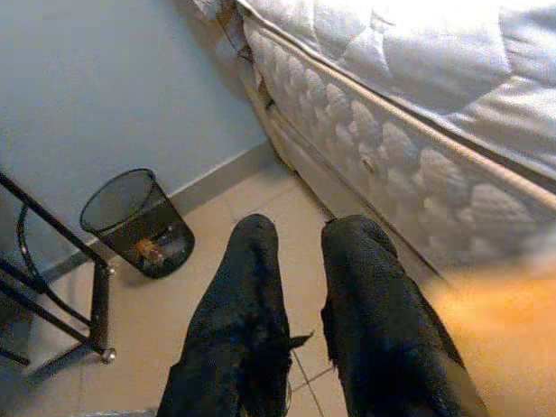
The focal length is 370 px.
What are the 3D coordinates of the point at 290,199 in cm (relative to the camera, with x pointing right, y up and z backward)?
(3.7, 2.6, -112.0)

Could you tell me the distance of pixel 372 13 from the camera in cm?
41.5

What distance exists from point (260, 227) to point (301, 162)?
1.006 m

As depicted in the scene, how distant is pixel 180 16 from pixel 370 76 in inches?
28.98

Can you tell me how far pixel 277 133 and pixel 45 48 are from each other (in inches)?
26.66

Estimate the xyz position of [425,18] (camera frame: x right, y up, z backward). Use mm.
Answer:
(138, 177, -339)

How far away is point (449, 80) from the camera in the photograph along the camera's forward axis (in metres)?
0.316

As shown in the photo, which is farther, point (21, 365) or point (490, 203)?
point (21, 365)

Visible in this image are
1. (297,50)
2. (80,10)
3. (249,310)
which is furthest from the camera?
(80,10)

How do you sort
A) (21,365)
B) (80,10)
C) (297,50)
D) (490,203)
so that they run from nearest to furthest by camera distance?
(490,203) < (297,50) < (80,10) < (21,365)

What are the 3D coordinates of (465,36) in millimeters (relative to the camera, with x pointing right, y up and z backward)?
(151, 139, -294)

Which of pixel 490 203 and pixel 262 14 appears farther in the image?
pixel 262 14

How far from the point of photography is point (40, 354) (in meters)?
1.059

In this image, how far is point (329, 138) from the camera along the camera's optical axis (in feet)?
2.269

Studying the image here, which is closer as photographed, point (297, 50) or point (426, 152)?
point (426, 152)

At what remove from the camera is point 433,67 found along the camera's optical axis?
1.083 ft

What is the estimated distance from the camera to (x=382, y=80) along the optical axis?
1.366 ft

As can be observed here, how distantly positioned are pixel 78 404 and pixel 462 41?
1.129m

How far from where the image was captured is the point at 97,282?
1195 mm

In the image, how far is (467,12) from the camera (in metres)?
0.298

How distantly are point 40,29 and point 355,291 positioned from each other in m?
1.124

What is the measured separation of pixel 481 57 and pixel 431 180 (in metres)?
0.149

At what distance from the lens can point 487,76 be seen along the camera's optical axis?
0.277 metres
